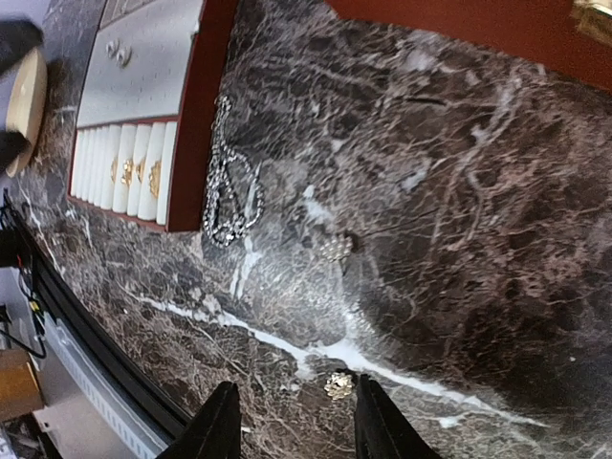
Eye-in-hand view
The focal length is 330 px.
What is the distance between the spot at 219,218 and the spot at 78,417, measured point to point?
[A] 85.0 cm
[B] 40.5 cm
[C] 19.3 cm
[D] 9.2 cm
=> [B]
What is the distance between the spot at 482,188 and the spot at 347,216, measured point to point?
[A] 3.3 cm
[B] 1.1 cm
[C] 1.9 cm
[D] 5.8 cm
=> [D]
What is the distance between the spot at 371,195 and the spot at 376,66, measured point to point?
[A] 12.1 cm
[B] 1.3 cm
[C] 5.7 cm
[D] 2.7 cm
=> [C]
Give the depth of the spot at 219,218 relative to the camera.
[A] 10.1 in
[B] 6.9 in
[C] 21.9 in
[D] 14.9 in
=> [B]
